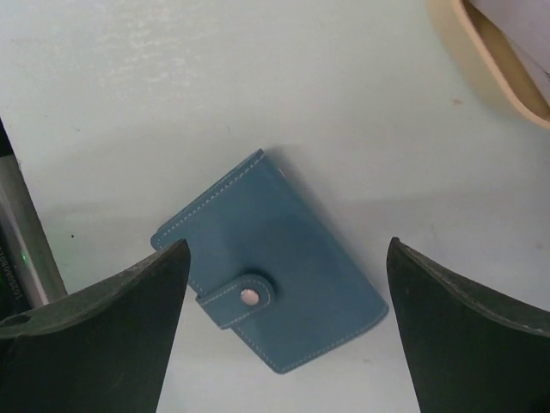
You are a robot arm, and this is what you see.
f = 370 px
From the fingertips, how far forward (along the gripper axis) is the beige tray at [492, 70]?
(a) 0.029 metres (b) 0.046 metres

a

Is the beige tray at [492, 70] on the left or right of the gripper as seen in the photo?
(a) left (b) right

b

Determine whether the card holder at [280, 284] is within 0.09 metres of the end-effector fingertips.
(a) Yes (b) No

a

